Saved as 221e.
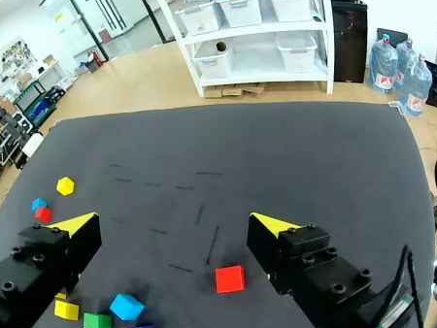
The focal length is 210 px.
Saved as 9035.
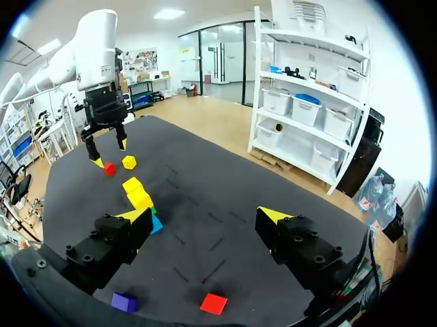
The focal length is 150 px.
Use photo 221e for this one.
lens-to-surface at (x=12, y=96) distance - 218.1 cm
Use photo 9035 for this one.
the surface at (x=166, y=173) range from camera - 38.7 cm
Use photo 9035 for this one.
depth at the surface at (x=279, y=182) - 35.0 cm
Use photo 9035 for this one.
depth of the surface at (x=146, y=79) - 332.9 cm
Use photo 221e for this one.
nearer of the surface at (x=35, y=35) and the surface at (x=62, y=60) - The surface at (x=35, y=35)
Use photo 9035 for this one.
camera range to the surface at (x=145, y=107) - 348.2 cm
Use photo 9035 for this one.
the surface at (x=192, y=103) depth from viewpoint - 351.1 cm
